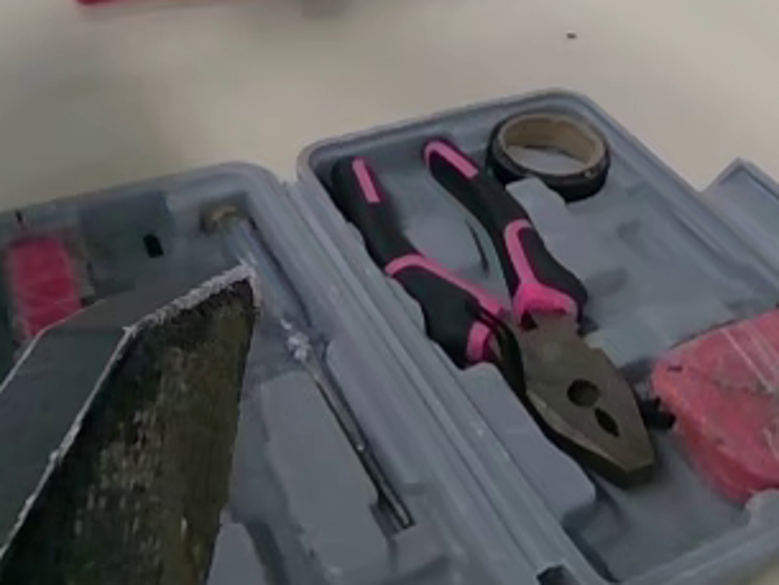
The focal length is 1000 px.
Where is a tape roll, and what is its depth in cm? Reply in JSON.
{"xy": [522, 136], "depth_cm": 36.6}
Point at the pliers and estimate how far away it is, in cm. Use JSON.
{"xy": [581, 397], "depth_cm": 26.8}
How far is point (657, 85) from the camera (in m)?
0.432
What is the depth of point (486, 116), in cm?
37.1
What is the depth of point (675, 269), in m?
0.315
